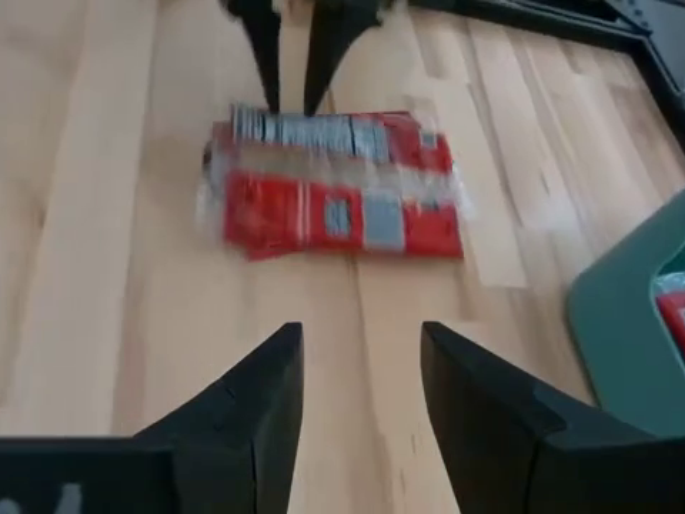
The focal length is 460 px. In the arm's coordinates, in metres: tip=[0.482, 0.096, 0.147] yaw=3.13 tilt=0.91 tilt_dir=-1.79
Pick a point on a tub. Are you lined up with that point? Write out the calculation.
Tub: pixel (641, 336)
Going straight down, the gripper lands at: (265, 439)
Offset right in the image ~ 0.205 m
Offset up in the image ~ 0.055 m
Image right, in the arm's axes = (cos(yaw), sin(yaw)) = (cos(3.13), sin(3.13)) = (-1.000, 0.012)
Image up, in the arm's axes = (-sin(yaw), cos(yaw)) = (-0.012, -1.000)
Move = offset right * image right + offset up * image up = 0.205 * (-1.000, 0.012) + 0.055 * (-0.012, -1.000) = (-0.206, -0.053) m
Goal = tip + move = (0.482, 0.096) + (-0.206, -0.053) = (0.276, 0.043) m
Distance to move = sqrt((-0.206)**2 + (-0.053)**2) = 0.213 m
Lined up (within 0.02 m)? 0.213 >= 0.02, so no
